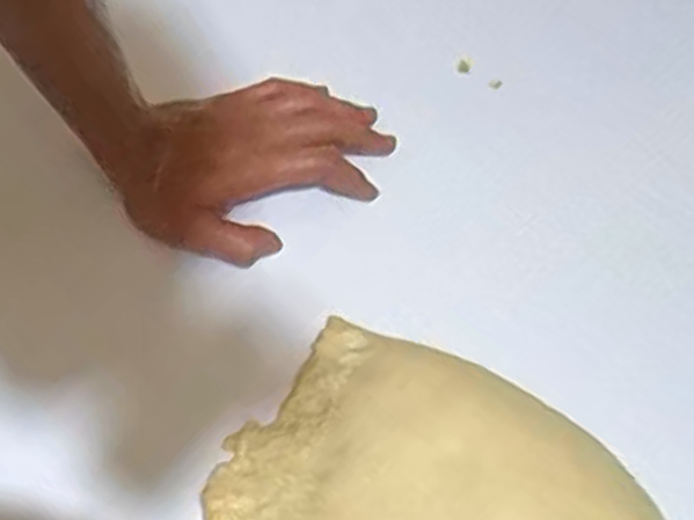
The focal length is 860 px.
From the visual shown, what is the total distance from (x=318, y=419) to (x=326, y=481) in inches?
1.47

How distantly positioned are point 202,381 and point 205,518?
9.1 cm

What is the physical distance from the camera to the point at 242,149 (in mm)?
529

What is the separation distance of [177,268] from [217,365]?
0.277 ft

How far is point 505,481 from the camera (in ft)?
1.517

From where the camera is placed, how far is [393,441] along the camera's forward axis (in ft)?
1.553

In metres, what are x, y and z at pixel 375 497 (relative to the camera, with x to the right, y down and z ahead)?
(0.014, 0.126, 0.460)

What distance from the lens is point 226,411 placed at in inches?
20.47

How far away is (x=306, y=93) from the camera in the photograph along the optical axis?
1.908ft

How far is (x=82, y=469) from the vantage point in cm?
49.2

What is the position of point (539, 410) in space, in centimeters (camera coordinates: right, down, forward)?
(10.3, 8.5, 50.5)

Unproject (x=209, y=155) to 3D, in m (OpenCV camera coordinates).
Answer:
(-0.085, -0.063, 0.525)

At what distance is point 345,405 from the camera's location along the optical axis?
0.493m

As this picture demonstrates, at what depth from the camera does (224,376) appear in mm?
537

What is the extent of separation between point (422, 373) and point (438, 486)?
0.216ft

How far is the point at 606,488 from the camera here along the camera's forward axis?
477 mm

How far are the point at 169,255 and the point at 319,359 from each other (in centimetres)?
14.5

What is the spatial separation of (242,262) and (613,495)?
24.5cm
